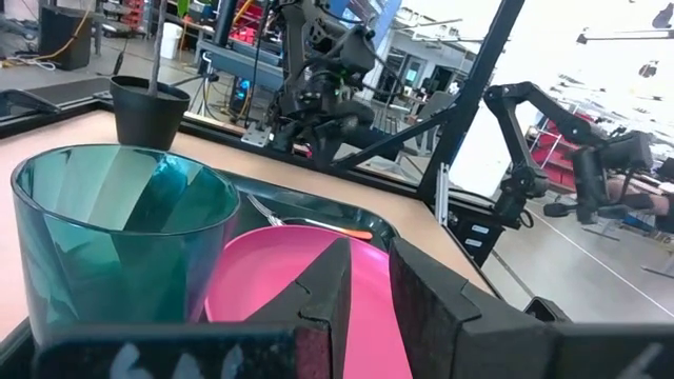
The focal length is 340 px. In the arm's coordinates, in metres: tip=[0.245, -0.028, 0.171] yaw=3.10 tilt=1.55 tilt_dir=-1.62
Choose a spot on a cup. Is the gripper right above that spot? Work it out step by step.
Cup: at (124, 208)
Where the gripper would land: below the picture
Gap right in the picture ≈ -0.116 m
Gap up in the picture ≈ 0.076 m
Picture right, in the arm's axes = (cos(yaw), sin(yaw)) = (cos(3.10), sin(3.10)) = (-0.999, 0.042)
Picture up, in the arm's axes = (-sin(yaw), cos(yaw)) = (-0.042, -0.999)
Move = gap right · picture right + gap up · picture up = -0.116 · (-0.999, 0.042) + 0.076 · (-0.042, -0.999) = (0.113, -0.081) m
Target = tip + move = (0.245, -0.028) + (0.113, -0.081) = (0.358, -0.109) m
Length of the move = √(0.113² + (-0.081)²) = 0.139 m
Lined up (within 0.02 m)? 0.139 ≥ 0.02, so no
